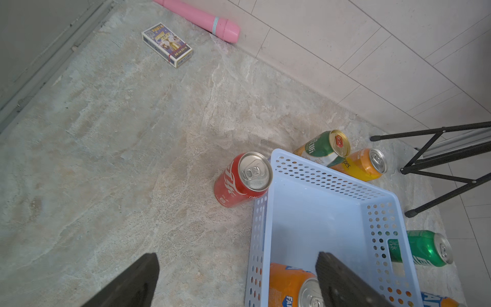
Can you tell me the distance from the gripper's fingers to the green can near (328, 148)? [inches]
Approx. 11.4 inches
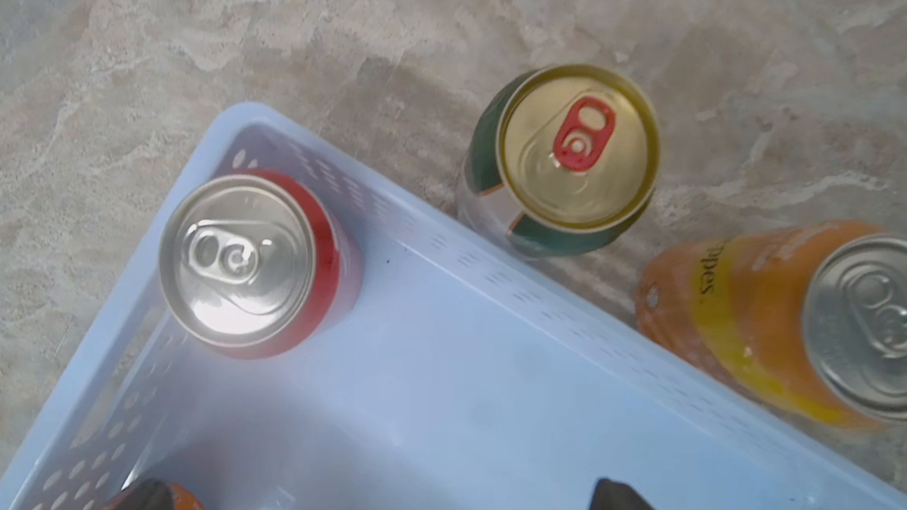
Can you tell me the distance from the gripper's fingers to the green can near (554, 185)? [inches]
Approx. 4.5 inches
